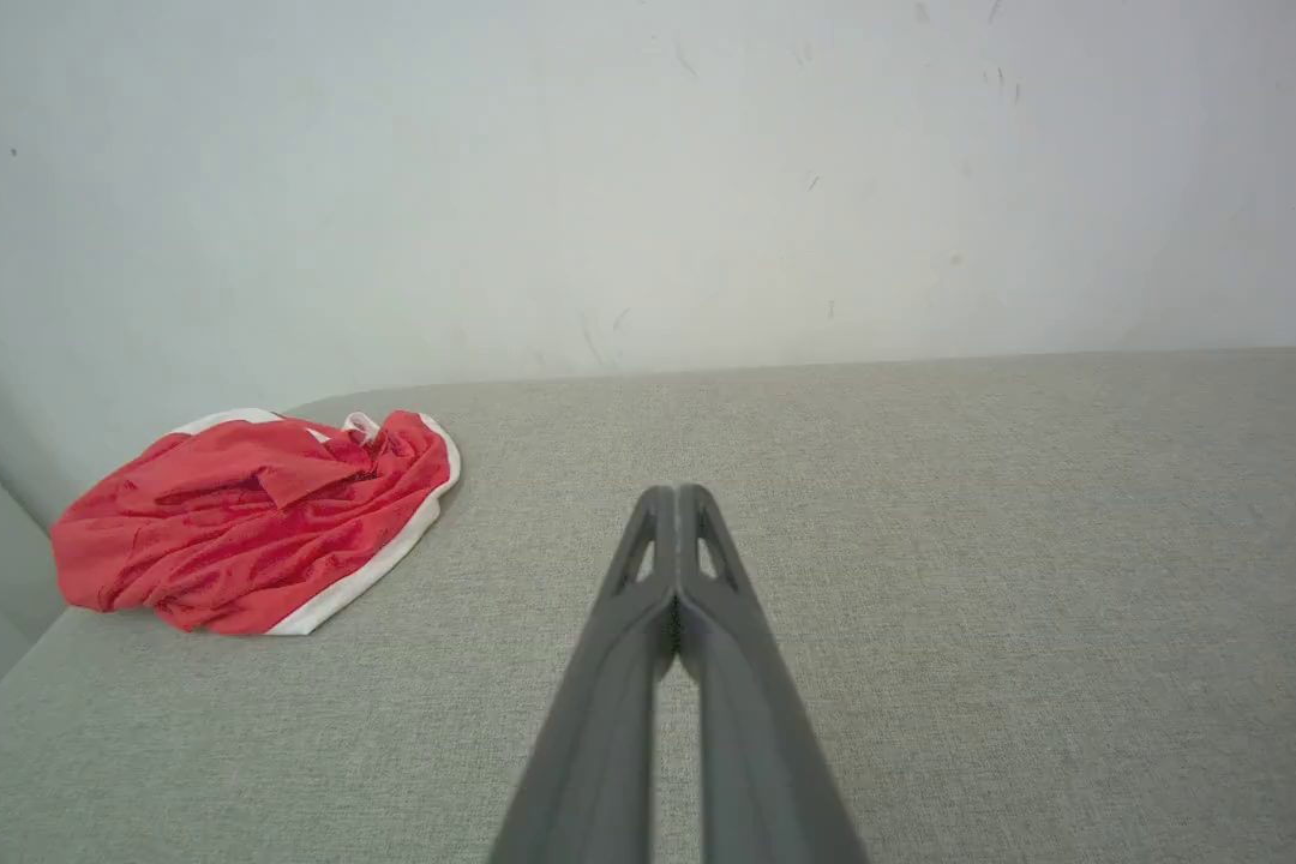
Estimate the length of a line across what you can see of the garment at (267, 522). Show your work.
Physical size ≈ 21.8 cm
Edge pixels: (55, 522), (433, 522)
Size in the image = 433 − 55 = 378 px
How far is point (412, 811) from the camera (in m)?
0.22
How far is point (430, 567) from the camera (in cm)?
31.3
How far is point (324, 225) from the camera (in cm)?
57.1
